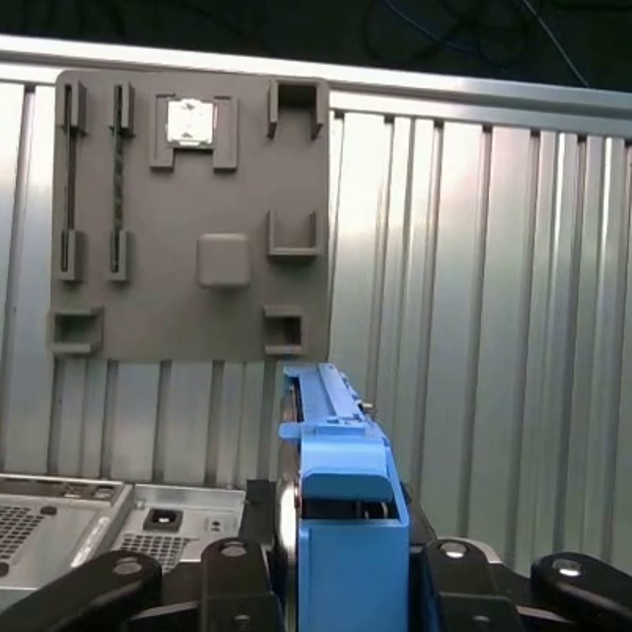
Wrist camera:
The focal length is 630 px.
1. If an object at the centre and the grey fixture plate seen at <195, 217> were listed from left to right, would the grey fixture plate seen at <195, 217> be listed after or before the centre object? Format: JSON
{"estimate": "before"}
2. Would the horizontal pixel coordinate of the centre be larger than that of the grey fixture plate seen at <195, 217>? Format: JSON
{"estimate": "yes"}
